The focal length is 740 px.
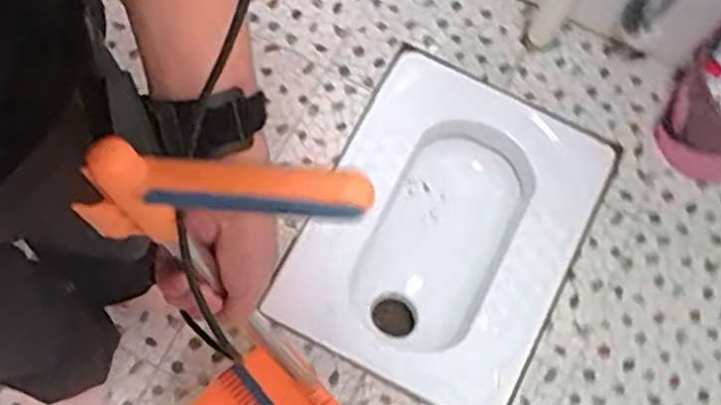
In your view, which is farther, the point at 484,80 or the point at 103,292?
the point at 484,80

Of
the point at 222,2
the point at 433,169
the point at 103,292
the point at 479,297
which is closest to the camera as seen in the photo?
the point at 222,2

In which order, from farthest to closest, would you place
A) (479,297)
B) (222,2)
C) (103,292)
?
(479,297) → (103,292) → (222,2)

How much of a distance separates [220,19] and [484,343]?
930mm

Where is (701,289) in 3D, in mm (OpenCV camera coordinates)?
(544, 141, 1233)

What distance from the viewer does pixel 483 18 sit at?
1.373 metres

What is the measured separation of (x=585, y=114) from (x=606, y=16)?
0.541 ft

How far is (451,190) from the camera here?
1.392m

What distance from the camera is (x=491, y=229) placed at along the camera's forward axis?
4.479ft

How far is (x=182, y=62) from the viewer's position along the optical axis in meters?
0.407

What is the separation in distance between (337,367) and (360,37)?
23.15 inches

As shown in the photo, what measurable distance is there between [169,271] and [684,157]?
3.435 ft

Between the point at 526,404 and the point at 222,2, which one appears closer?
the point at 222,2

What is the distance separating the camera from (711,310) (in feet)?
4.031

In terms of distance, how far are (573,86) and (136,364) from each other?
0.883 metres

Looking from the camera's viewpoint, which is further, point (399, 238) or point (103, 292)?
point (399, 238)

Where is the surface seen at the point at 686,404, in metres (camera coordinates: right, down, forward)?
(0.503, 0.314, 1.185)

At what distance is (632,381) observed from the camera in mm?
1196

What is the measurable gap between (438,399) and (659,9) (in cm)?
70.2

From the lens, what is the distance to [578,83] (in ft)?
4.408

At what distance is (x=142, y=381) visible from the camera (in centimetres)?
114.5

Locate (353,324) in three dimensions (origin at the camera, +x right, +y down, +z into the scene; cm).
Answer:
(-1.4, 20.1, 122.2)

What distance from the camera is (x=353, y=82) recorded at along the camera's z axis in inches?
52.26
